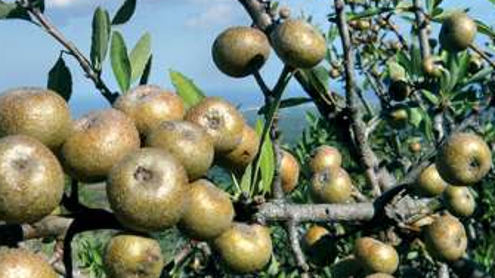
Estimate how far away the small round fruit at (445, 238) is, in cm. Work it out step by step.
Endpoints: (445, 213), (445, 262)
True size ≈ 2.1 cm
Apparent size = 262 − 213 = 49 px
Focal length ≈ 1020 px
Distance = focal length × true size / apparent size = 1020 × 2.1 / 49 = 43.7 cm
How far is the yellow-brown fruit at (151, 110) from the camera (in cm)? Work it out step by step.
Endpoints: (115, 102), (185, 110)
True size ≈ 2.4 cm
Apparent size = √((185 − 115)² + (110 − 102)²) = 70 px
Distance = focal length × true size / apparent size = 1020 × 2.4 / 70 = 35.0 cm
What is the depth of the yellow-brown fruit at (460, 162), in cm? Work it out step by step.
Endpoints: (435, 158), (492, 158)
True size ≈ 2.2 cm
Apparent size = 492 − 435 = 57 px
Distance = focal length × true size / apparent size = 1020 × 2.2 / 57 = 39.4 cm
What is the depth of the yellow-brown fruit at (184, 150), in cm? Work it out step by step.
Endpoints: (154, 127), (208, 171)
True size ≈ 2.2 cm
Apparent size = √((208 − 154)² + (171 − 127)²) = 70 px
Distance = focal length × true size / apparent size = 1020 × 2.2 / 70 = 32.1 cm
